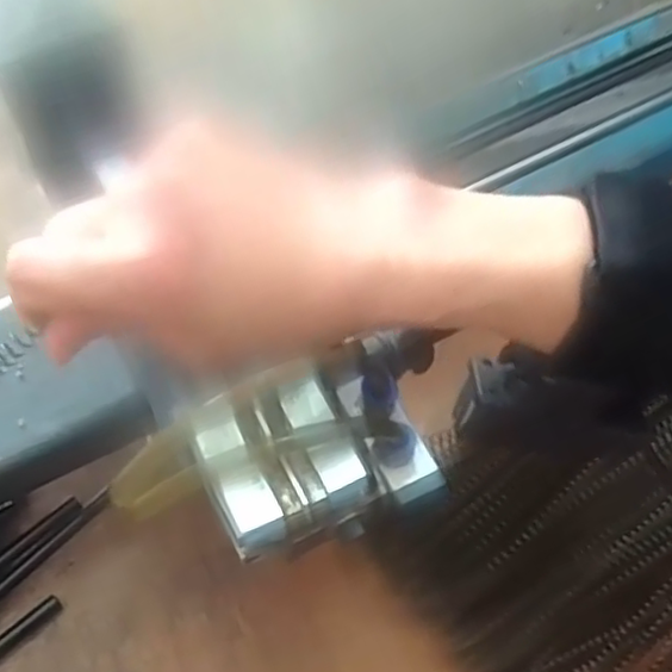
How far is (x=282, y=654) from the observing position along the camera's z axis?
372 millimetres

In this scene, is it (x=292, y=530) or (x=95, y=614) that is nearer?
(x=292, y=530)

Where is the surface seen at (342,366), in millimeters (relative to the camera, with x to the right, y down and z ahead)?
(2, 12, 267)

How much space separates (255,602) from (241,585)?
0.47 inches

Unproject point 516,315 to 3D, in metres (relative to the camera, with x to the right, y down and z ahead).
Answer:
(0.061, -0.006, 0.262)

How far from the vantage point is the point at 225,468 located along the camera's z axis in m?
0.25

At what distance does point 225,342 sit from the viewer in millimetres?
258

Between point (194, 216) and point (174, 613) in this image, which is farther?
point (174, 613)

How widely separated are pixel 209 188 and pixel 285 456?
9.1 centimetres

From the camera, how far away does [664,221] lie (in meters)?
0.25

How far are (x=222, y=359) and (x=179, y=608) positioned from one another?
0.607 ft

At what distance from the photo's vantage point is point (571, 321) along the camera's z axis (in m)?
0.26

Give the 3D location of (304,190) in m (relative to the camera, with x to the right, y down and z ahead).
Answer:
(-0.011, -0.046, 0.259)

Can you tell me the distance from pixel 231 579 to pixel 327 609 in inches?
2.13

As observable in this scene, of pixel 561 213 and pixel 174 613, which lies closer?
pixel 561 213

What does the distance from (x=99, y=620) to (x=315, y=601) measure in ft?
0.38

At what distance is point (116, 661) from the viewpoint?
362 millimetres

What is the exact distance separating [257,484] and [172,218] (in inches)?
3.58

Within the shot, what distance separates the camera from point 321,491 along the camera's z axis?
0.25 m

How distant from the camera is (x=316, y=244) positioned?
254mm

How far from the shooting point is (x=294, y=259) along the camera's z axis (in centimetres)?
25.4
